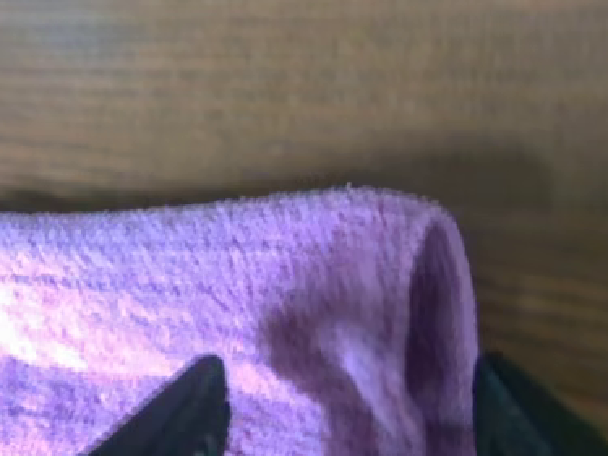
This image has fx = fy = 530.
Q1. Along the approach direction, how far is the purple cloth seen at (x=17, y=320) past the fingertips? A rough figure will do.
A1. 0.04 m

Q2. Could you work out how far sideways the hand must move to line up with the purple cloth seen at (x=17, y=320)? A rough figure will do.
A2. Left: 0.09 m

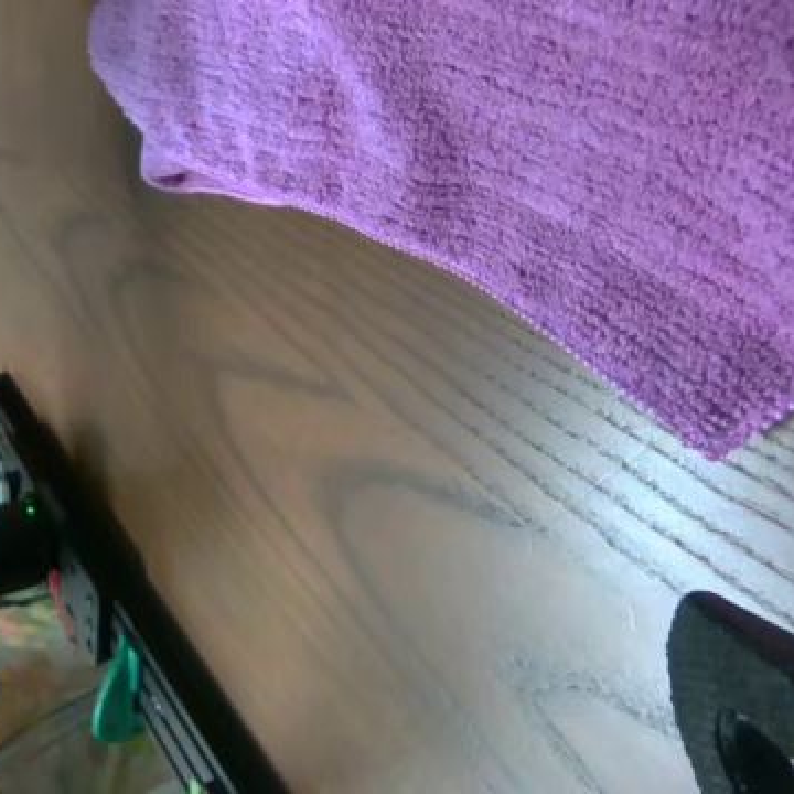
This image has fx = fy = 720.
Q3. Along the approach direction, how far is the purple cloth seen at (x=676, y=166) past the fingertips? A rough figure will do.
A3. 0.07 m

Q4. Could you work out how far sideways the hand must move to line up with the purple cloth seen at (x=676, y=166)? A rough figure will do.
A4. Right: 0.07 m

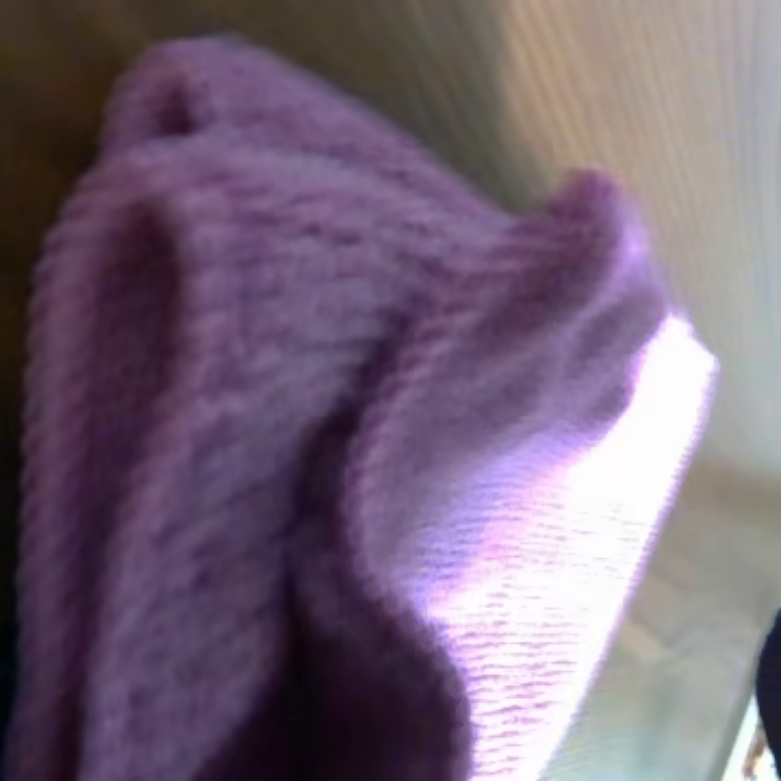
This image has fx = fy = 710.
Q5. Along the approach direction, how far is the purple cloth seen at (x=374, y=376) past the fingertips? A rough figure will do.
A5. 0.02 m

